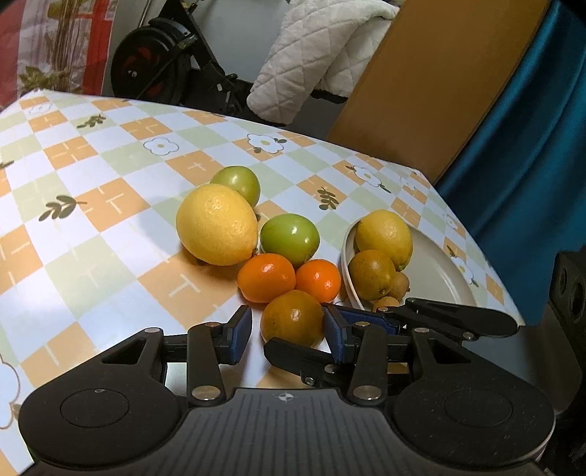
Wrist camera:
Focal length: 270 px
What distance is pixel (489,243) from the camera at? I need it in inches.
21.0 in

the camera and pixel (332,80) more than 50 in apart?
No

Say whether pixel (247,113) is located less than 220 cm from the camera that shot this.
Yes

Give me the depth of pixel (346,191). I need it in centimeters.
37.3 cm

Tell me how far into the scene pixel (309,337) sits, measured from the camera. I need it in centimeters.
16.1 cm

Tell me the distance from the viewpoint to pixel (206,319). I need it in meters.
0.176 m

